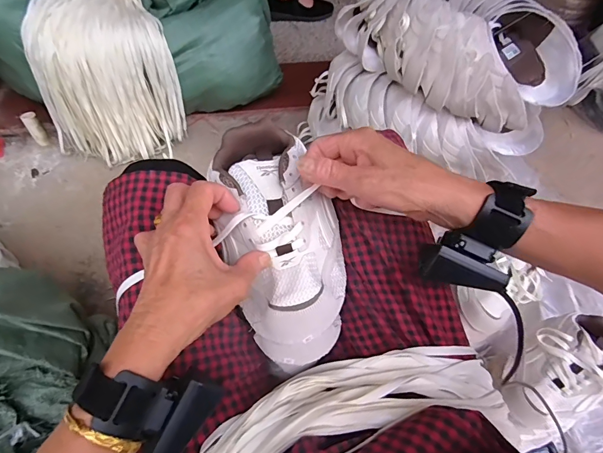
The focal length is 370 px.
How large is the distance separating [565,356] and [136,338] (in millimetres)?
650

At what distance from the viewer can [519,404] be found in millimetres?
584

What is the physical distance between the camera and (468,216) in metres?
0.282

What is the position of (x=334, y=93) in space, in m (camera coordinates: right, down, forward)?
(0.067, -0.277, 0.783)

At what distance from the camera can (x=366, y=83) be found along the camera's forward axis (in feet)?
2.449

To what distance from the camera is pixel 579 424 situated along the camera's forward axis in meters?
0.691

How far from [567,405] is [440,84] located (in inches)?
22.31

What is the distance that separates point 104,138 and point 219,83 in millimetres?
286

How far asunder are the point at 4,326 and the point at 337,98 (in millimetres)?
687

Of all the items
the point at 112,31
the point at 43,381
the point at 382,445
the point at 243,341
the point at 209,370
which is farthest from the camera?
the point at 112,31

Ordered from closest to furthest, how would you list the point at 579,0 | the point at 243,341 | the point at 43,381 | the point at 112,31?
the point at 243,341 → the point at 43,381 → the point at 112,31 → the point at 579,0

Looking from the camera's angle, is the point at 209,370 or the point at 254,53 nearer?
the point at 209,370

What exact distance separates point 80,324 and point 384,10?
75.8 cm

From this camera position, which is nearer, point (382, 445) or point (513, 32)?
point (382, 445)

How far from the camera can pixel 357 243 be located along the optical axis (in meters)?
0.380

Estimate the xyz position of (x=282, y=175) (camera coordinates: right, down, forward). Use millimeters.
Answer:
(-19, -48, 350)

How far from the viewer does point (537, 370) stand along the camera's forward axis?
602mm

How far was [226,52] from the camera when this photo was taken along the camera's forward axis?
0.821 m

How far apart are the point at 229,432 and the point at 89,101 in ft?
2.381

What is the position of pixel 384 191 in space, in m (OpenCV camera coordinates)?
(0.064, -0.026, 0.288)

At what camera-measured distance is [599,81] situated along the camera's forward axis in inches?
41.00

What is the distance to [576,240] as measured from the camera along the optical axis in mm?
274

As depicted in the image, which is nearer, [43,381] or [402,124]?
[43,381]
